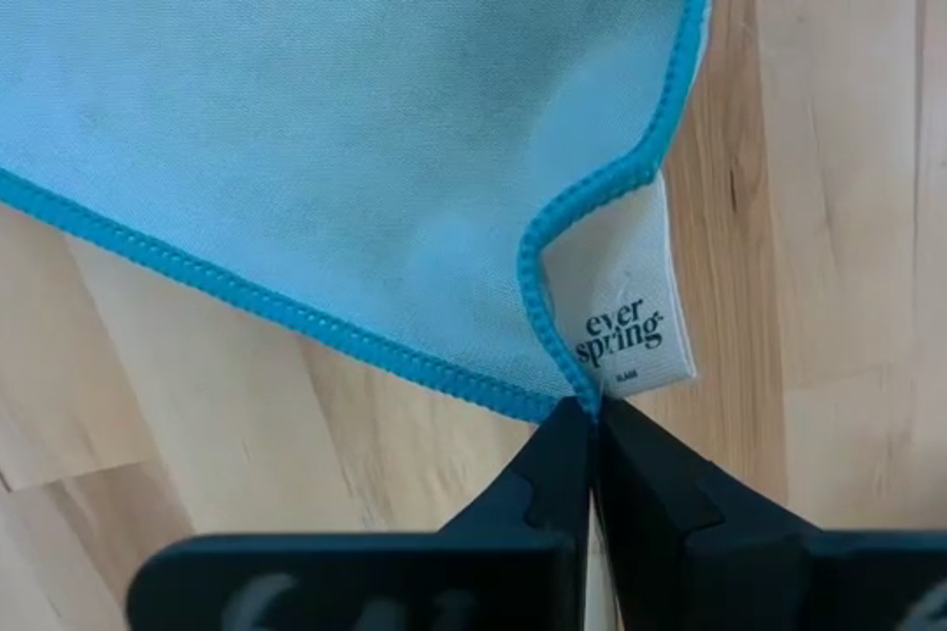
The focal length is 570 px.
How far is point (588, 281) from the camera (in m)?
0.114
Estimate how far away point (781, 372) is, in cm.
16.9
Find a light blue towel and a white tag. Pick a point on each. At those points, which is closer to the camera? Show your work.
Light blue towel: pixel (320, 158), depth ≈ 13.5 cm
White tag: pixel (623, 325), depth ≈ 11.0 cm
Comparison: 11.0 < 13.5
Closer to the camera: white tag
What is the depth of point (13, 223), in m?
0.130
